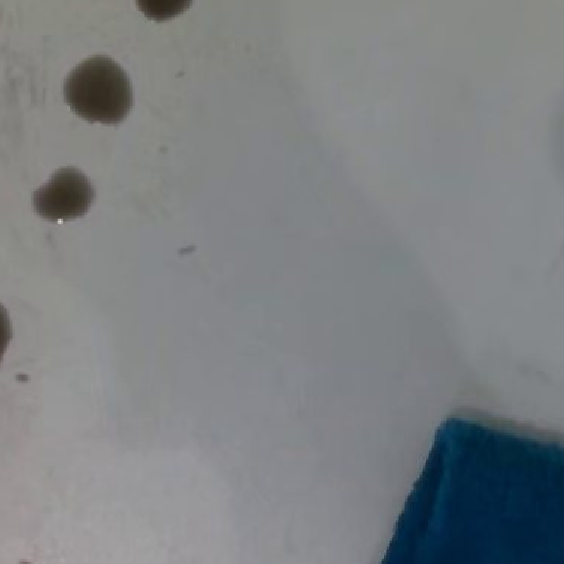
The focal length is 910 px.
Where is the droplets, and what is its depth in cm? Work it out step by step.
Position in the image: (96, 90)
Opposite edges: (76, 68), (125, 116)
Apparent size = √((125 − 76)² + (116 − 68)²) = 69 px
True size ≈ 1.5 cm
Distance from the camera = focal length × true size ÷ apparent size = 910 × 1.5 ÷ 69 = 19.8 cm
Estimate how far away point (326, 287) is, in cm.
19.7
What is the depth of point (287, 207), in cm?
19.8
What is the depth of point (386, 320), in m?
0.20
